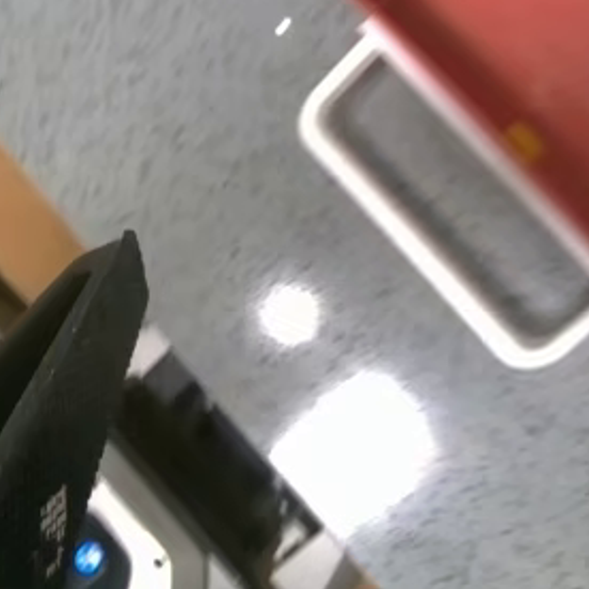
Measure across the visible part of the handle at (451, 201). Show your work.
Actual size ≈ 14.9 cm
Edges: (331, 73), (580, 340)
Size in pixels = √((580 − 331)² + (340 − 73)²) = 365 px
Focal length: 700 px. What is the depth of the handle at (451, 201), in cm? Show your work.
Depth = focal length × actual size ÷ size in pixels = 700 × 14.9 ÷ 365 = 28.6 cm
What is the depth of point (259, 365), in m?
0.341
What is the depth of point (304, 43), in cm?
32.3
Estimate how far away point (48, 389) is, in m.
0.091
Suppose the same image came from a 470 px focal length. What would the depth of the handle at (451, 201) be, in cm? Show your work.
Depth = focal length × actual size ÷ size in pixels = 470 × 14.9 ÷ 365 = 19.2 cm
